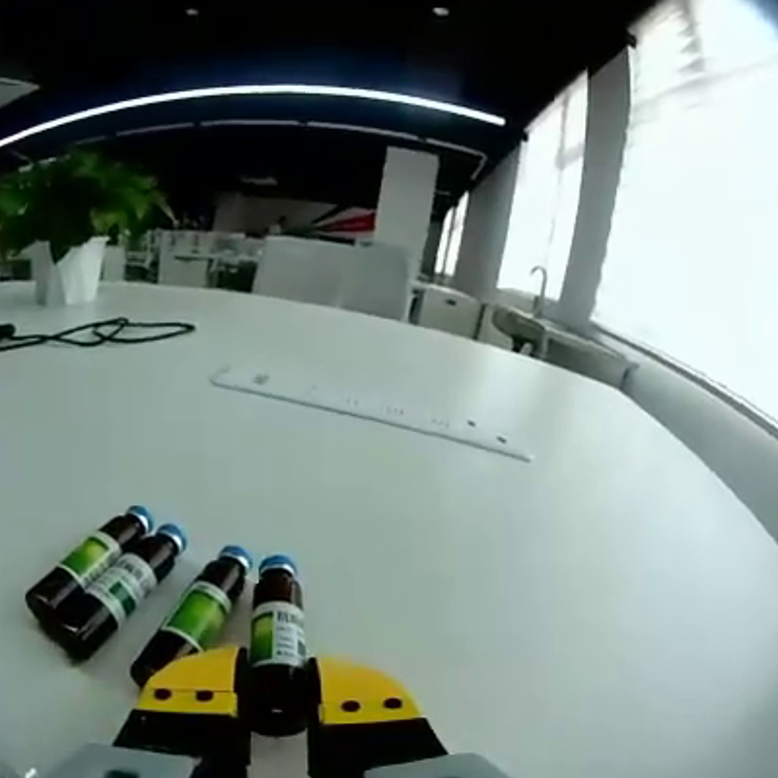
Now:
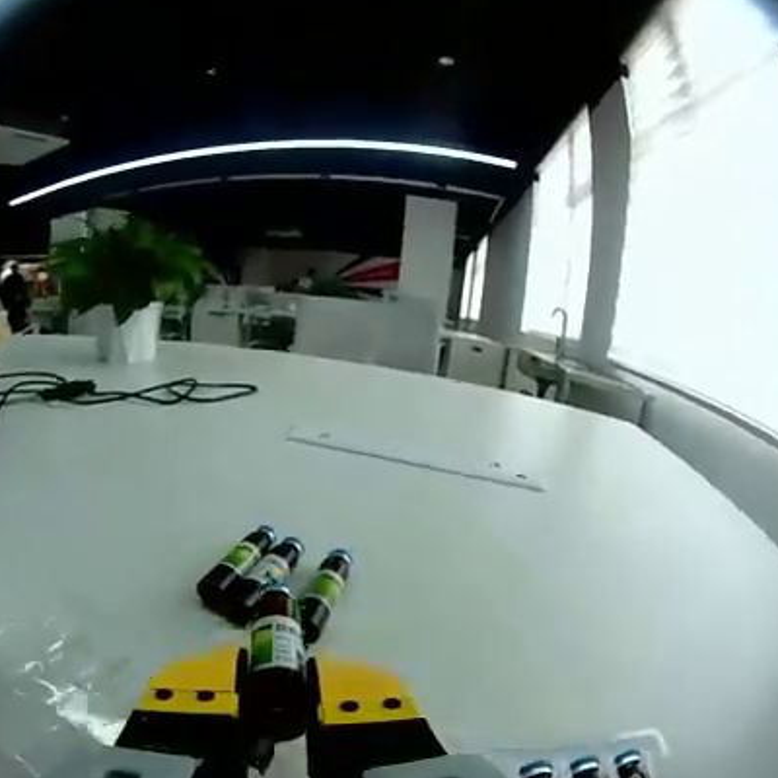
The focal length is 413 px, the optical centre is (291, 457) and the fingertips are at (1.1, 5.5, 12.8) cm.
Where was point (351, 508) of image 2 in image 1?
[294, 468]
